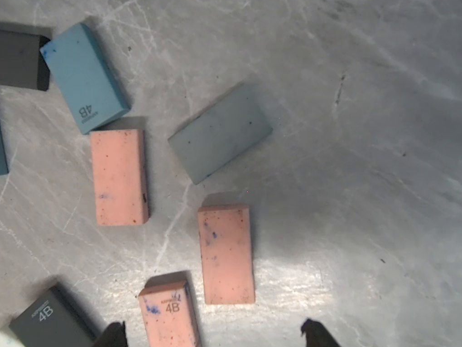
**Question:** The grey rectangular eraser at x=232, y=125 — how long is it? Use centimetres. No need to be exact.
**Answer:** approximately 4cm

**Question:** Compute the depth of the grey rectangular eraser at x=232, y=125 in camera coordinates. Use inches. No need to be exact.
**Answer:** approximately 6in

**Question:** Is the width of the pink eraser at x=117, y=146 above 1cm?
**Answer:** yep

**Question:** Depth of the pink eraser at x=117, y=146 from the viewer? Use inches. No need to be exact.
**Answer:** approximately 6in

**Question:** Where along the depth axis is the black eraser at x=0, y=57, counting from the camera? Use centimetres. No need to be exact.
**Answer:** approximately 15cm

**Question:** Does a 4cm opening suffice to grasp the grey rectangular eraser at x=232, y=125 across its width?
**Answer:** yep

